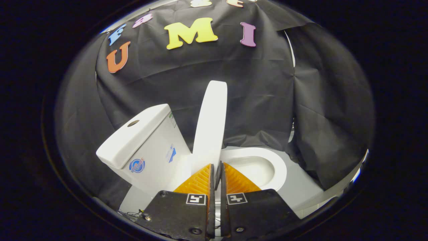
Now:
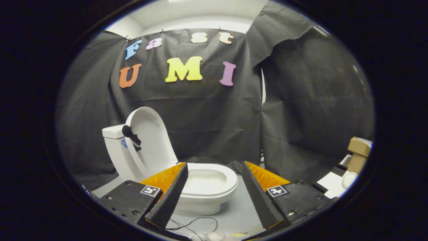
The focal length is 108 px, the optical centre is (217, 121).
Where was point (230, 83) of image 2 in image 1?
[253, 43]
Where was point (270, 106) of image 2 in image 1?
[303, 72]
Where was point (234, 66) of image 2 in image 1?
[253, 27]
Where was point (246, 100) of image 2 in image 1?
[274, 62]
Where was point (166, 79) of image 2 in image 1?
[167, 47]
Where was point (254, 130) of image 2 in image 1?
[284, 97]
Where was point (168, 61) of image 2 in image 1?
[165, 27]
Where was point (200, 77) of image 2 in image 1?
[214, 37]
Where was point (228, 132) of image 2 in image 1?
[255, 99]
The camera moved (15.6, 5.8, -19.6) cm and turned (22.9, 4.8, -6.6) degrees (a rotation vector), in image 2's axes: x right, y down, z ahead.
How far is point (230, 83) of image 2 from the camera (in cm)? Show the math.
Same point in image 1: (253, 43)
Lens distortion: too large to triangulate
Estimated depth ~ 105.3 cm
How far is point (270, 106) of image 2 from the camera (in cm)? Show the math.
Same point in image 1: (303, 72)
Lens distortion: too large to triangulate
Estimated depth ~ 89.0 cm
